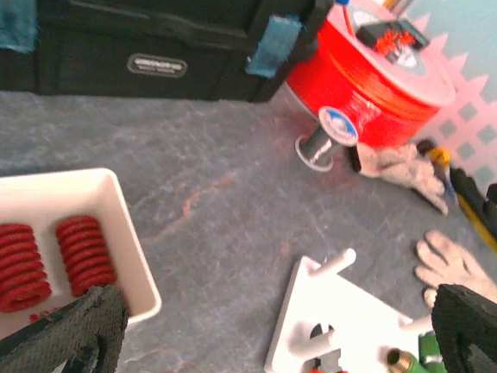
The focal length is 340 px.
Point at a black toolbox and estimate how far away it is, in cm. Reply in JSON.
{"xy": [167, 44], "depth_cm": 33.2}
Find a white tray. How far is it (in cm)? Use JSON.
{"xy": [39, 201], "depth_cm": 23.0}
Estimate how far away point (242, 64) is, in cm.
40.5
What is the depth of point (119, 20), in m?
0.284
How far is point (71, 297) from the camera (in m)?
0.244
